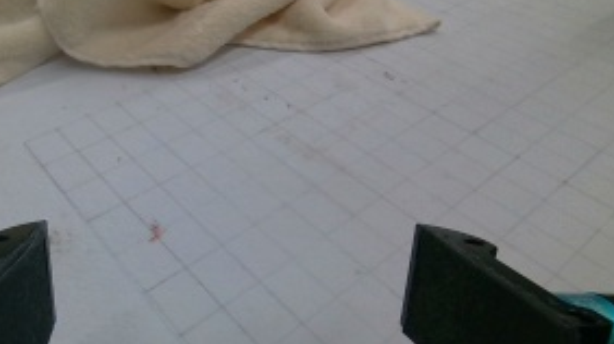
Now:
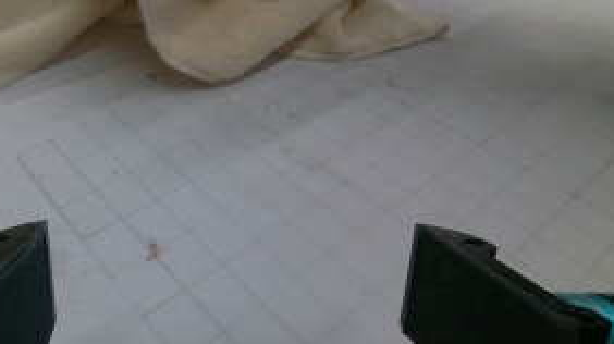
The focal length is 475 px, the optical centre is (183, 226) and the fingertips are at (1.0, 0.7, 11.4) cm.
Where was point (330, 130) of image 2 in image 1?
[328, 119]
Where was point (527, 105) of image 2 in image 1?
[521, 96]
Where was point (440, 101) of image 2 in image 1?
[436, 92]
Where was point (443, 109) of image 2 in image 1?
[438, 100]
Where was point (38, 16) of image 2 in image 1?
[48, 6]
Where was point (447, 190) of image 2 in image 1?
[440, 176]
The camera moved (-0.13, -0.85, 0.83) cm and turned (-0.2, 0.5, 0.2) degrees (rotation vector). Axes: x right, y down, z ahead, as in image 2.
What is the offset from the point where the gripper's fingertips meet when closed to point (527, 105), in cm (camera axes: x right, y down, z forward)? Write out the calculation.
Match in image 1: (521, 96)
Lens distortion: small
Without the rotation = (521, 96) rotated by (0.2, -0.5, -0.2) degrees = (515, 94)
Shift in x = 515 − 527 = -12 px
Pixels from centre = 515 − 183 = 332 px
Depth = (focal length × move right − pixels from centre × move ahead) / shift = (475 × (-0.13) − 332 × 0.83) / (-12) = (-61.75 − 275.56) / (-12) = -337.31 / (-12) = 28.1 cm
Right of the camera ≈ 20.6 cm
Down from the camera ≈ -7.3 cm
From the fingertips = (right, down, depth) − fingertips = (20.6, -7.3, 28.1) − (1.0, 0.7, 11.4) = (19.6, -8.0, 16.7) cm
Is that point where the fingertips would close? no
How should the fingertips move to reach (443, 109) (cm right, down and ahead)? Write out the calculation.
Match in image 1: (438, 100)
Lens distortion: small, but there's too little parallax to triangulate reliably
Depth ≈ 27.1 cm
Right of the camera ≈ 15.0 cm
Down from the camera ≈ -6.7 cm
From the fingertips = (right, down, depth) − fingertips = (15.0, -6.7, 27.1) − (1.0, 0.7, 11.4) = (14.0, -7.4, 15.7) cm
Is that point where the fingertips would close? no
